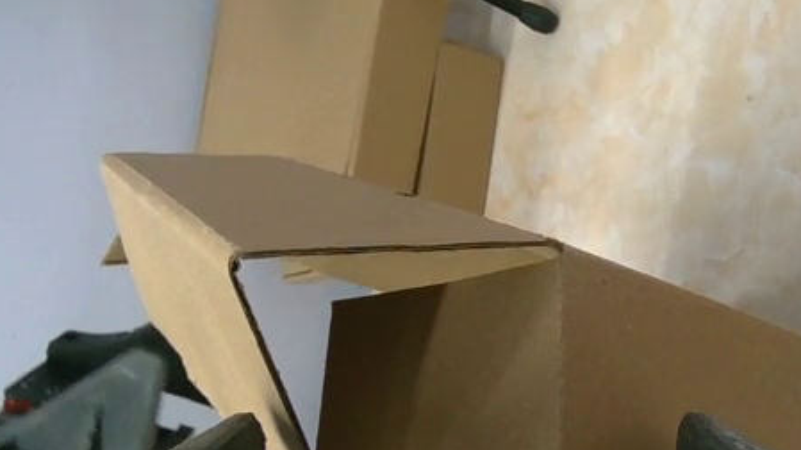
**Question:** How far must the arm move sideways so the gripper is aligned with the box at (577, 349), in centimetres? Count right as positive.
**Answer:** 2

